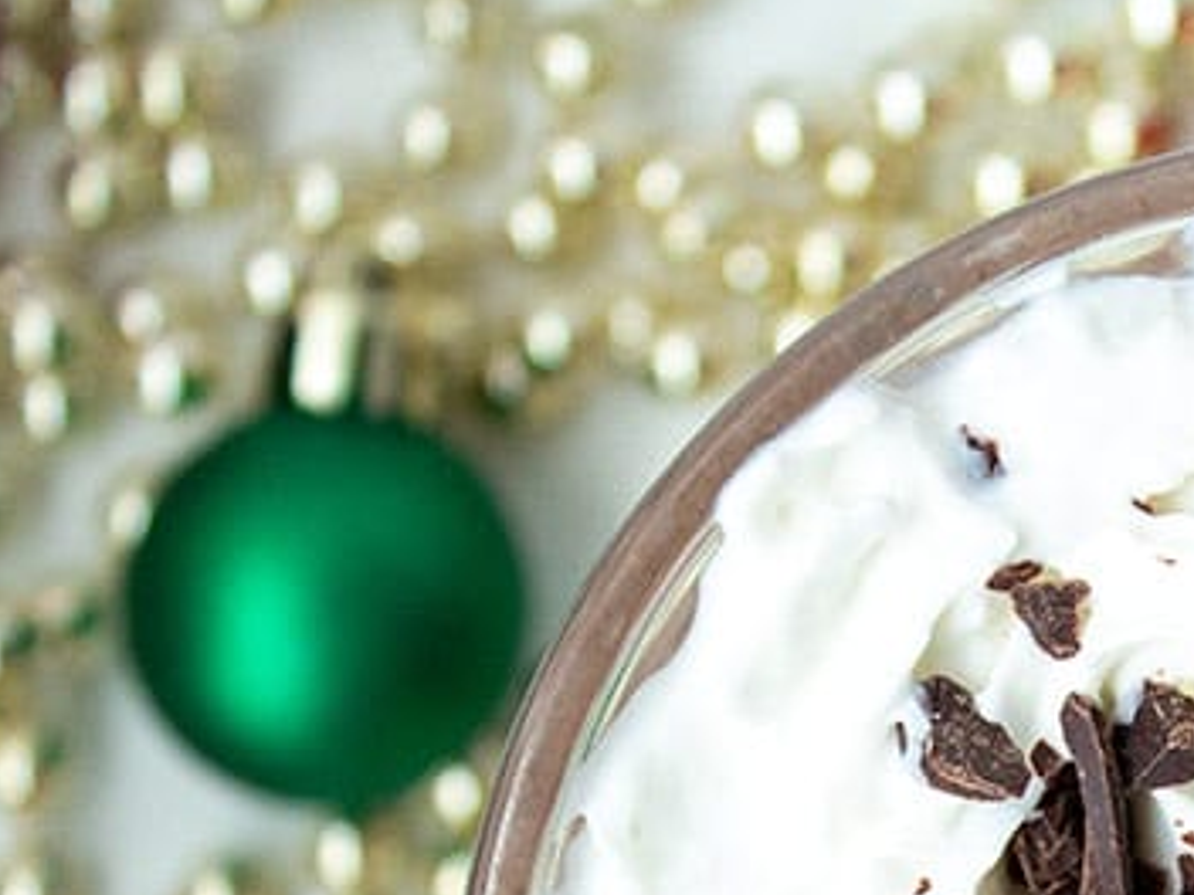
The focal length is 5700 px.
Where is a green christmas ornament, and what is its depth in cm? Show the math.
Location: (330, 581)
Edge pixels: (323, 805), (337, 289)
Apparent size = √((337 − 323)² + (805 − 289)²) = 516 px
Physical size ≈ 3.7 cm
Distance = focal length × physical size / apparent size = 5700 × 3.7 / 516 = 40.9 cm
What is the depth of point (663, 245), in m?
0.425
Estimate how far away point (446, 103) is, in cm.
42.5
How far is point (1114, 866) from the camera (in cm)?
34.5
